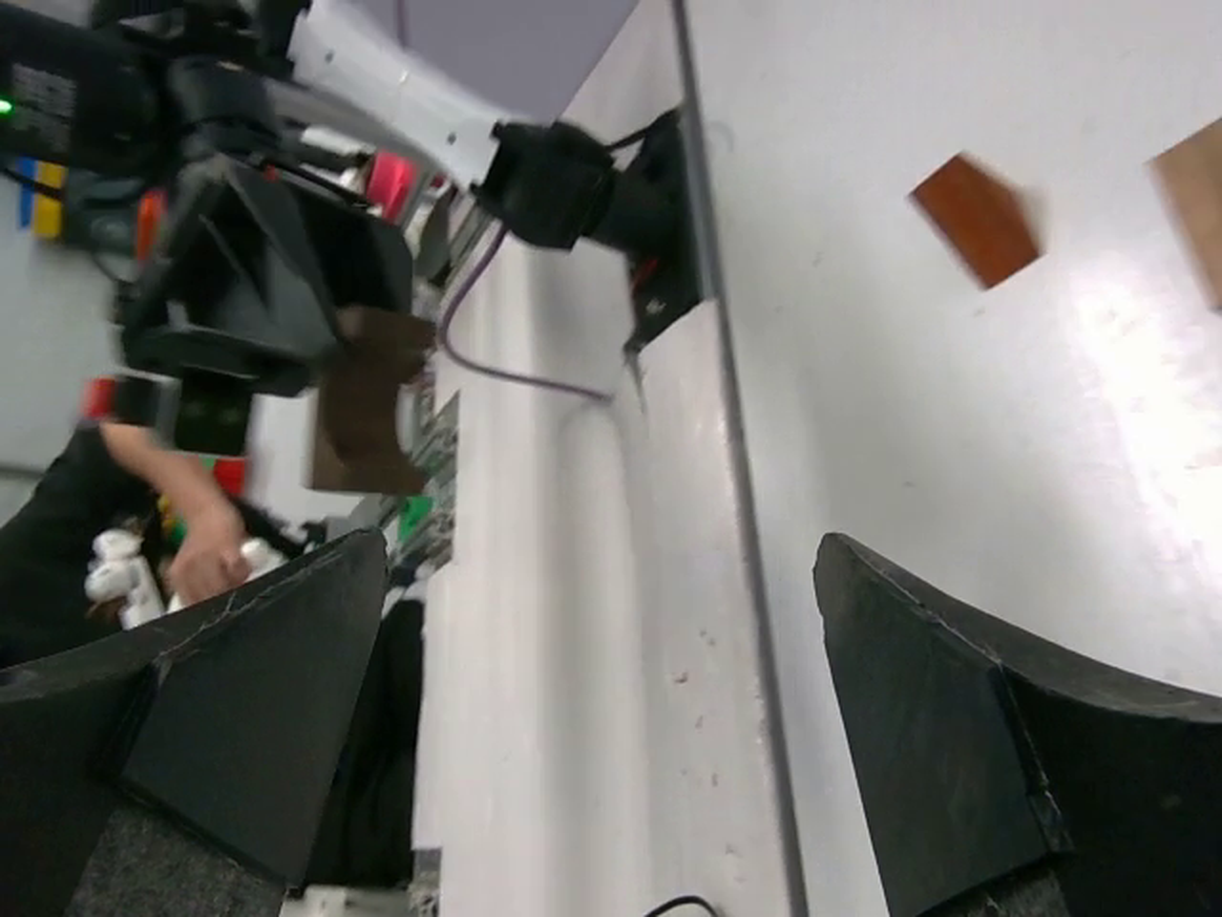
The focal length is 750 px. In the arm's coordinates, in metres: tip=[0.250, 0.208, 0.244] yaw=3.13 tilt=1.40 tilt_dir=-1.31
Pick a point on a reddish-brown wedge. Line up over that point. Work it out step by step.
Reddish-brown wedge: at (974, 220)
Going straight down, the gripper lands at: (1158, 640)
Error right in the image: about -0.020 m
Error up in the image: about 0.186 m
Image right, in the arm's axes = (cos(yaw), sin(yaw)) = (cos(3.13), sin(3.13)) = (-1.000, 0.012)
Image up, in the arm's axes = (-sin(yaw), cos(yaw)) = (-0.012, -1.000)
Move = error right * image right + error up * image up = -0.020 * (-1.000, 0.012) + 0.186 * (-0.012, -1.000) = (0.018, -0.186) m
New position = tip + move = (0.250, 0.208) + (0.018, -0.186) = (0.268, 0.022) m
Distance to move = sqrt(0.018^2 + (-0.186)^2) = 0.187 m
Lined up to begin with (within 0.02 m)? 0.187 >= 0.02, so no
